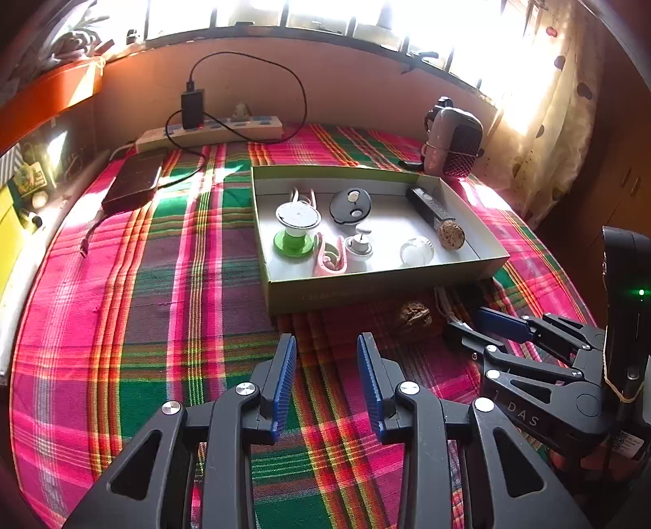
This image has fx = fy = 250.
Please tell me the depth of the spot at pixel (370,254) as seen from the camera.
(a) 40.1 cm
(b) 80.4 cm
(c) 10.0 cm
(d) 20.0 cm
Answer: d
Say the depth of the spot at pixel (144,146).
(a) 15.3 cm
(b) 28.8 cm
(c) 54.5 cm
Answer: b
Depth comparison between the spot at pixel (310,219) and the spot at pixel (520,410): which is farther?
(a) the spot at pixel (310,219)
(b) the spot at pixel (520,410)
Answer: a
